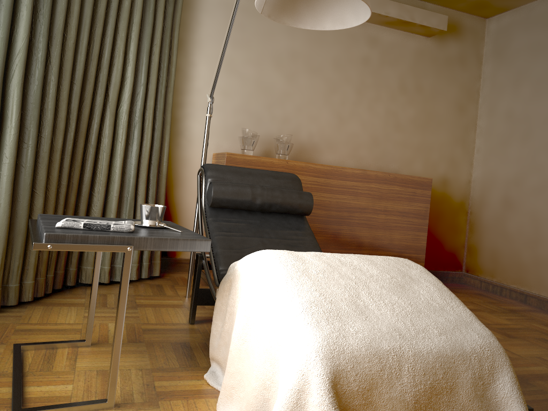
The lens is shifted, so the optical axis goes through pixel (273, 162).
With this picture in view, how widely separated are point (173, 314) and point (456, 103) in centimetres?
319

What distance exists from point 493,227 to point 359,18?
9.55ft

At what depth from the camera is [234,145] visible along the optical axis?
363 cm

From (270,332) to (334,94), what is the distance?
9.36 feet

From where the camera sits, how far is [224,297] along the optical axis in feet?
5.73

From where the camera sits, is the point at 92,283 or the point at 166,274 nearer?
the point at 92,283

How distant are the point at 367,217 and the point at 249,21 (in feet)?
5.74

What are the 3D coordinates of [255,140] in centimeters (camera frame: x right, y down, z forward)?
(-13, -16, 333)

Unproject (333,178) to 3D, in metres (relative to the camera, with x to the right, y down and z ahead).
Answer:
(0.43, 0.11, 3.42)

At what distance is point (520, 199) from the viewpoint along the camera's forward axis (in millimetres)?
3867

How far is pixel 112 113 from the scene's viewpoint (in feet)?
9.26

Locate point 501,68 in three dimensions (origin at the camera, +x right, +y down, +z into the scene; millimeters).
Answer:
(2031, -840, 4216)

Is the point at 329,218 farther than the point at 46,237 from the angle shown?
Yes

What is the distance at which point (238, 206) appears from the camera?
2.41 metres

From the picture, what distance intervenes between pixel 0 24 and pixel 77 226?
1.18 metres

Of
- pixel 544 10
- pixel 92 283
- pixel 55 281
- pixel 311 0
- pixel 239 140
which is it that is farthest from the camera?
pixel 544 10

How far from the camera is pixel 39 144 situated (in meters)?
2.35

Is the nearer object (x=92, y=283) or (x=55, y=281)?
(x=92, y=283)

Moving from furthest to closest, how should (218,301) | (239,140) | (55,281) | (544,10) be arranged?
(544,10), (239,140), (55,281), (218,301)

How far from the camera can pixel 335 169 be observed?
11.2 feet

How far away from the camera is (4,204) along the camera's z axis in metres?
2.16

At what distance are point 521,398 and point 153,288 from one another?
87.1 inches

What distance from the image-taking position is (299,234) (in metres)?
2.44
